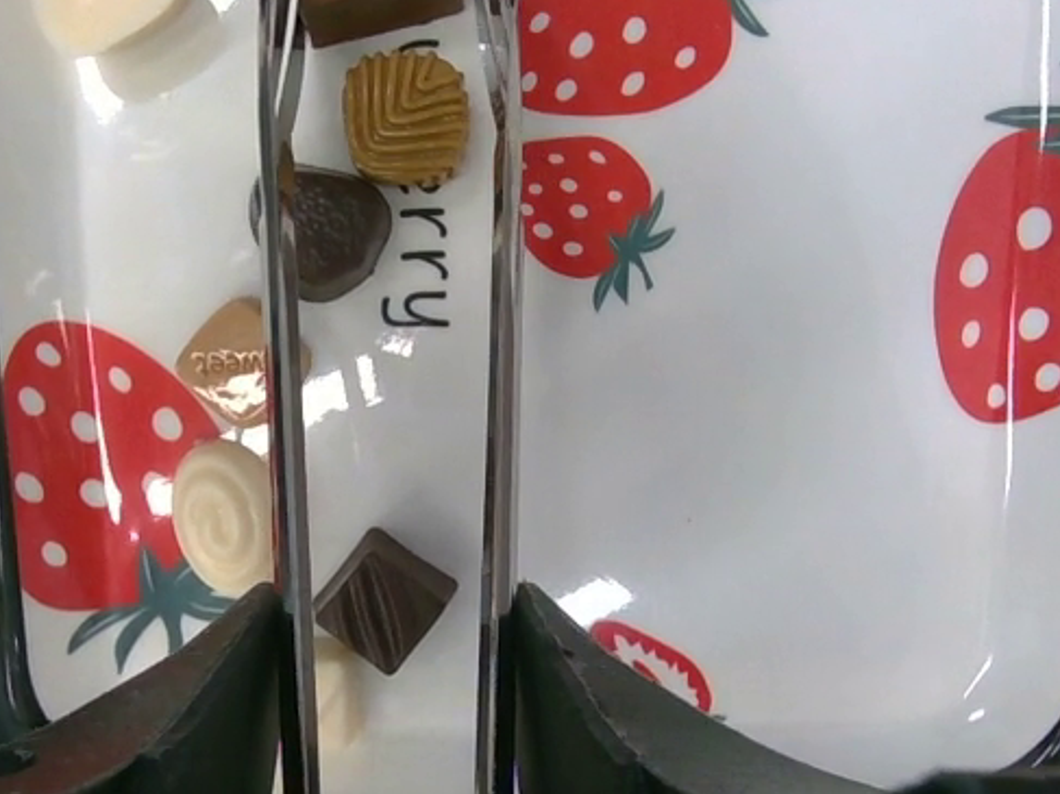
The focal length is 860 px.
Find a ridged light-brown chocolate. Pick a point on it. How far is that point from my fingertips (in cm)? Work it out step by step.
Where the fingertips would meet: pixel (396, 604), depth ≈ 14.9 cm
Ridged light-brown chocolate: pixel (405, 112), depth ≈ 18.5 cm
Forward = object depth - fingertip depth = 18.5 - 14.9 = 3.6 cm
Right of the fingertips ≈ 0.1 cm
Down from the fingertips ≈ -10.2 cm
Total distance = sqrt(forward^2 + right^2 + down^2) = sqrt(3.6^2 + 0.1^2 + (-10.2)^2) = 10.8 cm
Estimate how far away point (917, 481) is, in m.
0.207
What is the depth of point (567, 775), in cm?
10.0
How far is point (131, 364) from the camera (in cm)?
20.6
